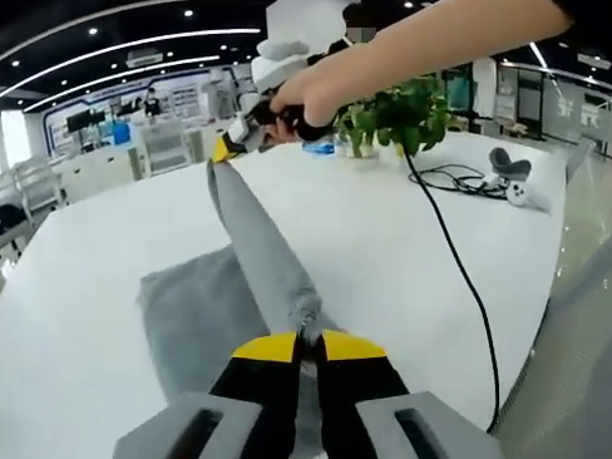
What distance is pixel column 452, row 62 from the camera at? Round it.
0.17 m

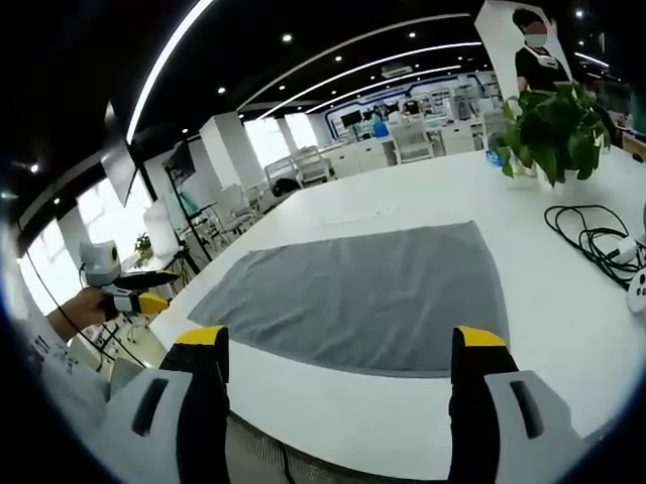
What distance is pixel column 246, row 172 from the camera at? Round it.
4.45 m

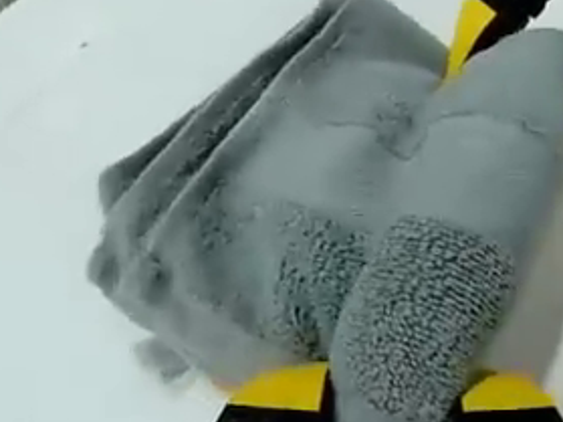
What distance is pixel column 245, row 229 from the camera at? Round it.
0.14 m

